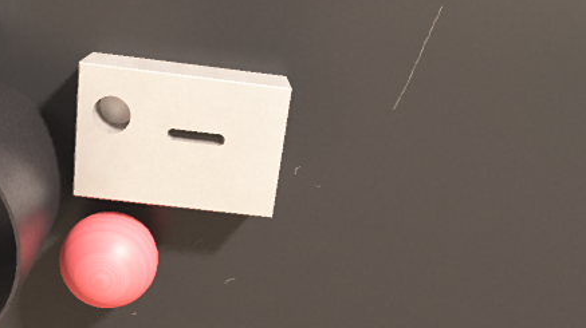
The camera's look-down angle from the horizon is 72 deg.
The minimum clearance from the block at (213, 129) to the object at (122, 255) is 0.4 inches.
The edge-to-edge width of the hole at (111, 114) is 0.6 inches.
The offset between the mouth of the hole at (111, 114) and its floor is 0.6 inches.
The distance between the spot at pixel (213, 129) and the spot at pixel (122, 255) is 2.4 inches.
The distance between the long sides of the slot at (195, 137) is 0.2 inches.
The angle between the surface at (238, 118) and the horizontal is 0 deg.
